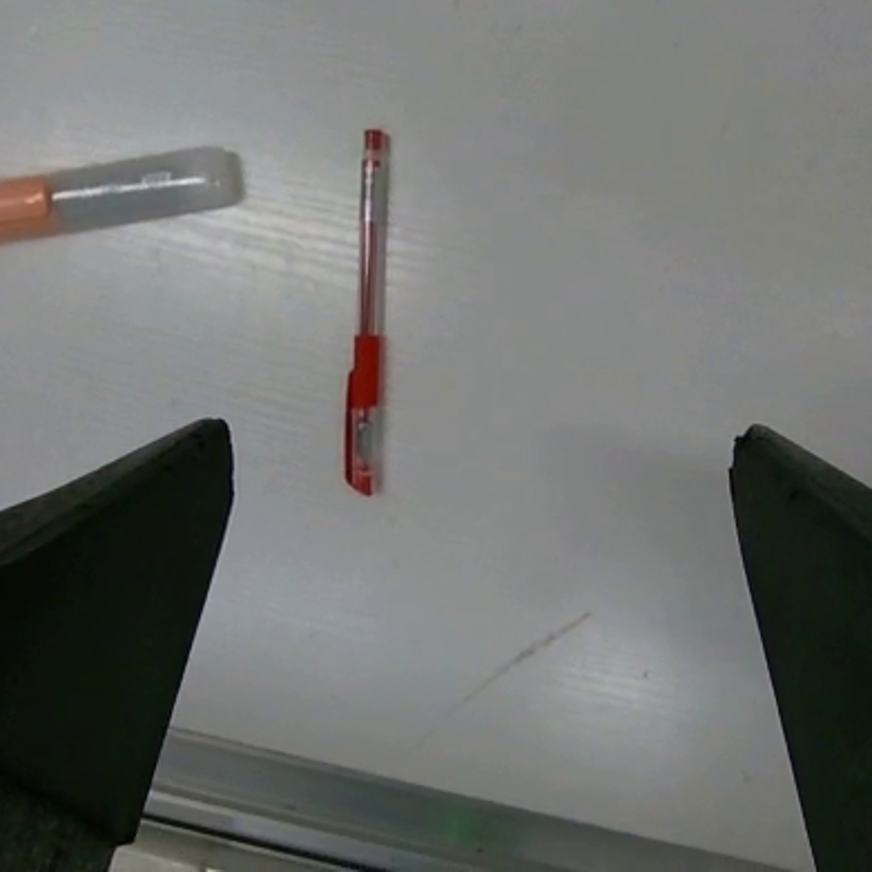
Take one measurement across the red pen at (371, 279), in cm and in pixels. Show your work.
True size ≈ 14.9 cm
Edges: (359, 493), (380, 131)
Size in the image = sqrt((380 - 359)^2 + (493 - 131)^2) = 363 px
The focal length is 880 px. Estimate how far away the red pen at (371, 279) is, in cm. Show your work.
Distance = focal length * true size / size in the image = 880 * 14.9 / 363 = 36.1 cm
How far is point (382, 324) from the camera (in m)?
0.363
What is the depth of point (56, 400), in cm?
37.1
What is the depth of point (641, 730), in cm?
36.1
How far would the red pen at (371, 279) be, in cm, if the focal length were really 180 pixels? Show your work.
Distance = focal length * true size / size in the image = 180 * 14.9 / 363 = 7.4 cm
